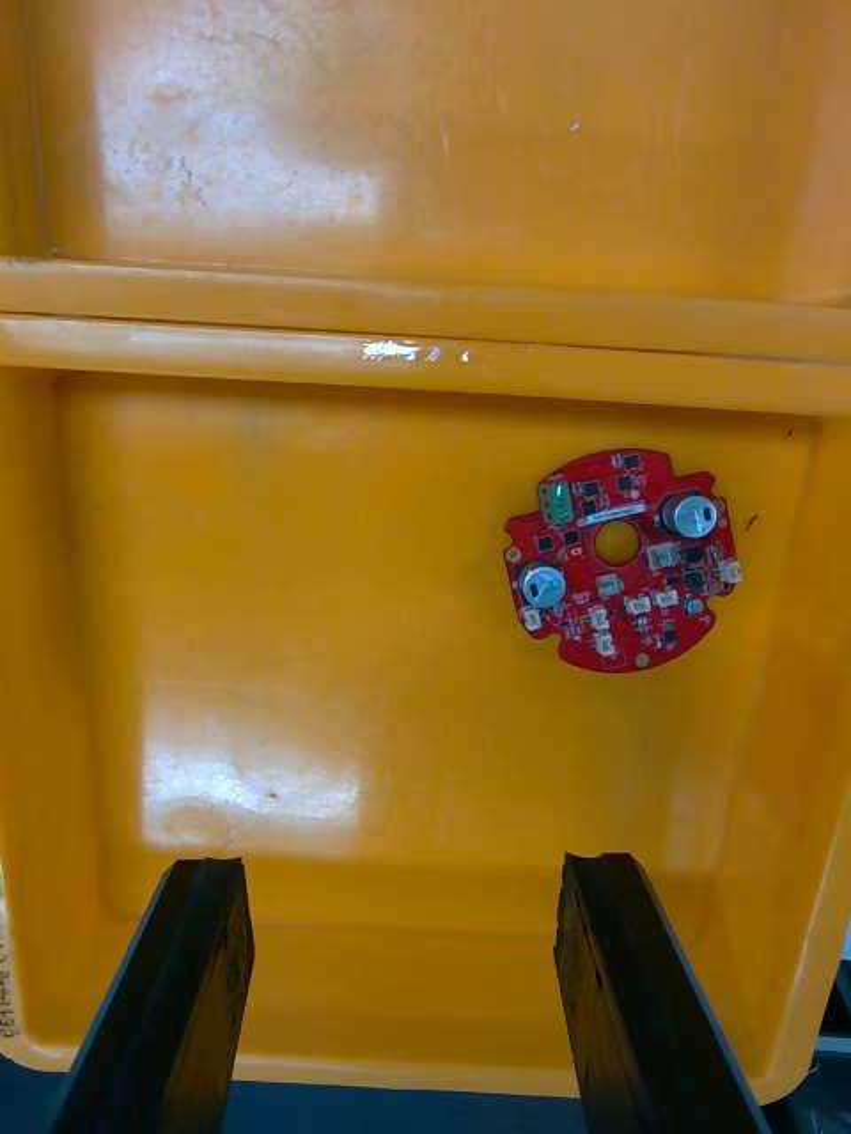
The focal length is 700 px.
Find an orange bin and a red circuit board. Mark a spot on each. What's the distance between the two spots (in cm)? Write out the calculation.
Orange bin: pixel (275, 376), depth: about 20.9 cm
Red circuit board: pixel (660, 605), depth: about 28.2 cm
Gap in the image plane: about 16.0 cm
Depth gap = 28.2 - 20.9 = 7.3 cm
Straight-line distance = sqrt(gap in the image plane^2 + depth gap^2) = sqrt(16.0^2 + 7.3^2) = 17.6 cm
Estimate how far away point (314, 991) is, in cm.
31.8
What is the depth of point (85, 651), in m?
0.30
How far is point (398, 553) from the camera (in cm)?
29.0
